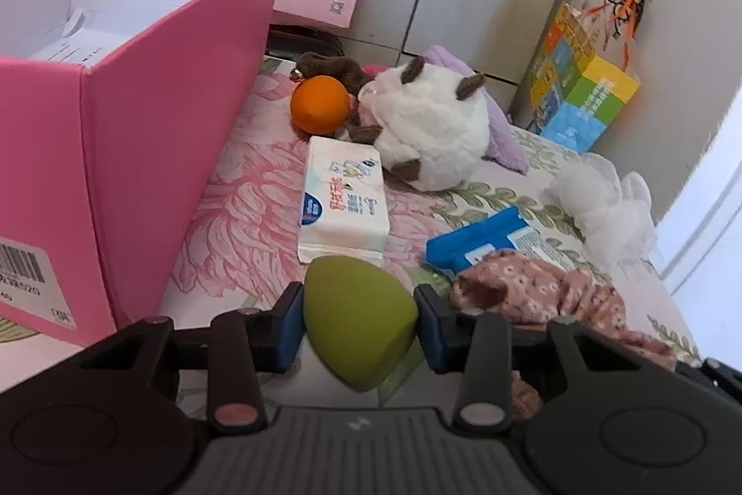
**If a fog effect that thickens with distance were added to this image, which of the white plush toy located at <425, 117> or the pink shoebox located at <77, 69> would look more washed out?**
the white plush toy

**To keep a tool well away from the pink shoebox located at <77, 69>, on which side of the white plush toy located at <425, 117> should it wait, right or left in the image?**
right

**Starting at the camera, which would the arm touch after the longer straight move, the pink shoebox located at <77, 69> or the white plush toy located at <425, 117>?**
the white plush toy

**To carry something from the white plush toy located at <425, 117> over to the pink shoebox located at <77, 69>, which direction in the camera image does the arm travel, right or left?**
left

